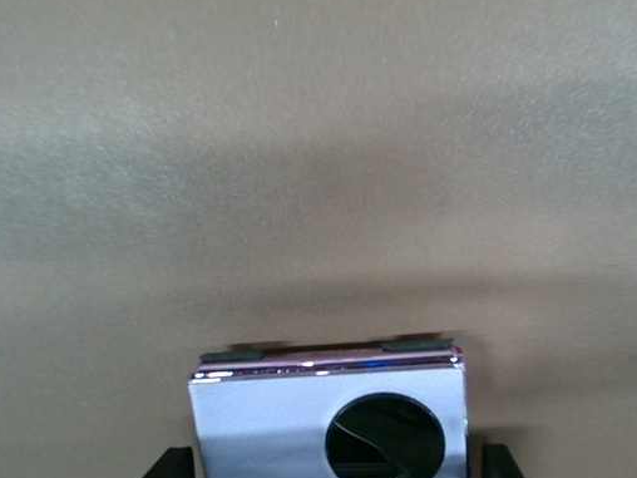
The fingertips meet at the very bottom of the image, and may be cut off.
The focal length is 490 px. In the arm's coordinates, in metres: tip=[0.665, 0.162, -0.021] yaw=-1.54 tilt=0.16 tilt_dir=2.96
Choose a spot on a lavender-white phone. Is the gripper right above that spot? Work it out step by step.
Lavender-white phone: pixel (267, 454)
Going straight down, the gripper lands at: (340, 455)
Error right in the image ≈ -0.017 m
Error up in the image ≈ 0.020 m
Image right, in the arm's axes = (cos(yaw), sin(yaw)) = (cos(-1.54), sin(-1.54)) = (0.031, -1.000)
Image up, in the arm's axes = (-sin(yaw), cos(yaw)) = (1.000, 0.031)
Move = error right × image right + error up × image up = -0.017 × (0.031, -1.000) + 0.020 × (1.000, 0.031) = (0.019, 0.018) m
New position = tip + move = (0.665, 0.162) + (0.019, 0.018) = (0.684, 0.180) m
Length of the move = √(0.019² + 0.018²) = 0.026 m
Lined up (within 0.02 m)? 0.026 ≥ 0.02, so no
